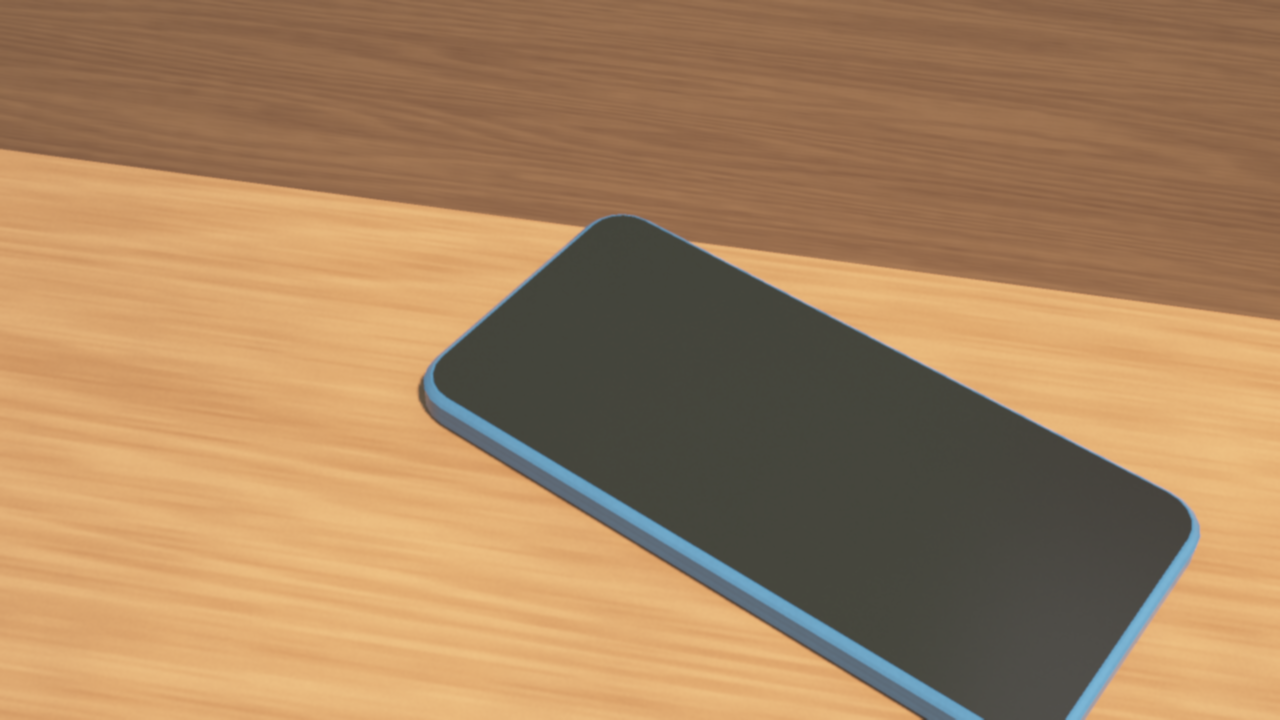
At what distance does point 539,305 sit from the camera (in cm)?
39.9

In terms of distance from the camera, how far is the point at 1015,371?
400mm

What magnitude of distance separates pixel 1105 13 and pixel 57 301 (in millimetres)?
1462

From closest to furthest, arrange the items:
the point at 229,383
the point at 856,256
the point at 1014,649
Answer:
1. the point at 1014,649
2. the point at 229,383
3. the point at 856,256

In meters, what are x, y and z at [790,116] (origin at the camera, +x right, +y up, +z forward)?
(0.132, 0.214, 1.600)

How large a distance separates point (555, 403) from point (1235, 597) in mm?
142

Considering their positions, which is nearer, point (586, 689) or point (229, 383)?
point (586, 689)

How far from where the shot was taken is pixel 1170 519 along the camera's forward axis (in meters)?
0.362

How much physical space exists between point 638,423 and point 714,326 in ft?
0.108

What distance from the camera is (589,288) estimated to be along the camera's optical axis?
0.403m

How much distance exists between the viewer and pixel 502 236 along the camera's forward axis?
1.396 ft

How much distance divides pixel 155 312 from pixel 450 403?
0.250 ft

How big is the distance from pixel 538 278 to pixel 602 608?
0.085m

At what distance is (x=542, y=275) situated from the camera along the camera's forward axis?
405 millimetres

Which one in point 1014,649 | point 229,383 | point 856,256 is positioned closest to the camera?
point 1014,649

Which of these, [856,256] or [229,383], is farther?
[856,256]

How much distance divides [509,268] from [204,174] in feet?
3.830

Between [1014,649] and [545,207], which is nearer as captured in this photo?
[1014,649]

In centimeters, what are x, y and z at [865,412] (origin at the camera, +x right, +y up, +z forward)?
(4.7, -1.1, 37.9)

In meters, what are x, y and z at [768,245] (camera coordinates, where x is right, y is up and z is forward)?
(0.105, 0.093, 1.485)

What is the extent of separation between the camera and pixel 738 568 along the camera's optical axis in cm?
35.1

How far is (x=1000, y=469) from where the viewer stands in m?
0.370

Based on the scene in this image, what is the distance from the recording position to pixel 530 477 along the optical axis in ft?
1.226
